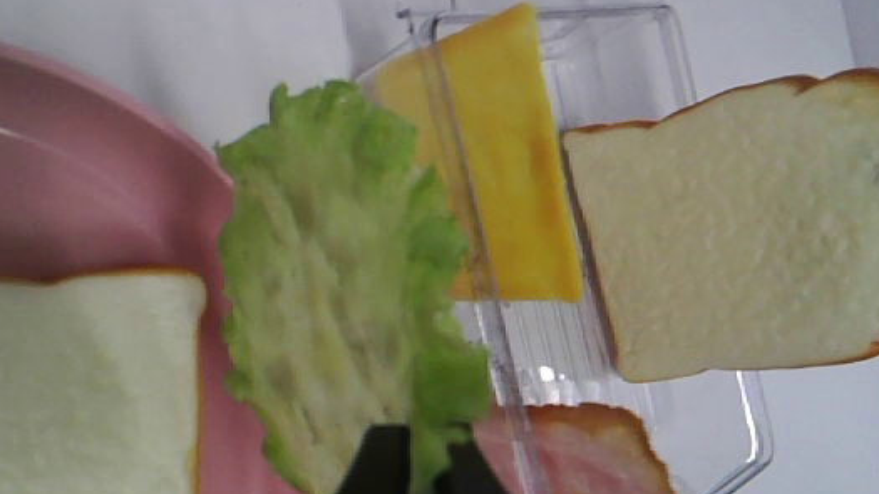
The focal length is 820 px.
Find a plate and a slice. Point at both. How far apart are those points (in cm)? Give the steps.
Plate: pixel (22, 169), depth ≈ 20.4 cm
Slice: pixel (771, 223), depth ≈ 29.1 cm
Gap in the image plane ≈ 22.1 cm
Depth gap = 29.1 - 20.4 = 8.7 cm
Total distance = sqrt(gap in the image plane^2 + depth gap^2) = sqrt(22.1^2 + 8.7^2) = 23.8 cm
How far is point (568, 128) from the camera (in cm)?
34.8
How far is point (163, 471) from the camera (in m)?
0.204
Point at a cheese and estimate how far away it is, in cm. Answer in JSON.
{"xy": [491, 61], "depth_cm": 22.7}
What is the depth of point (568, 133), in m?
0.337
